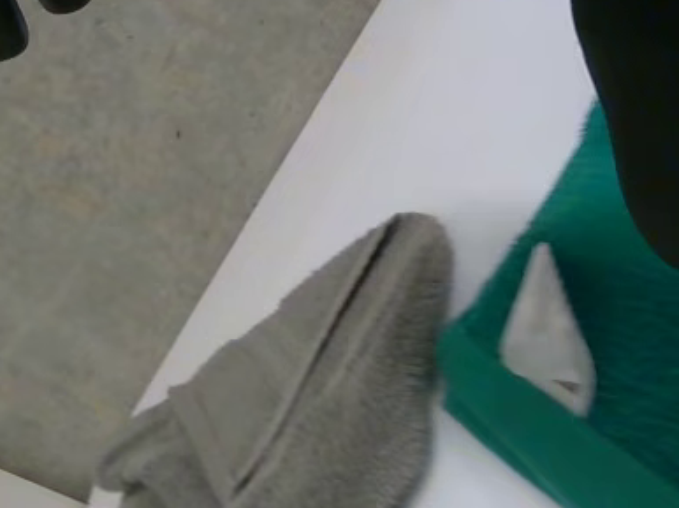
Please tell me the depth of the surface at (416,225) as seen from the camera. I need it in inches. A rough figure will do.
13 inches
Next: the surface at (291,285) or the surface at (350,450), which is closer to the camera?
The surface at (350,450)
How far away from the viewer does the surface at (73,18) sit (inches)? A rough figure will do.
23 inches
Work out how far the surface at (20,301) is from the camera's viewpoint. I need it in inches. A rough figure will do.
24 inches
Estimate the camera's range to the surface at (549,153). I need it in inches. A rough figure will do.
12 inches
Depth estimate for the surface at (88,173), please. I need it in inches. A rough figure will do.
24 inches
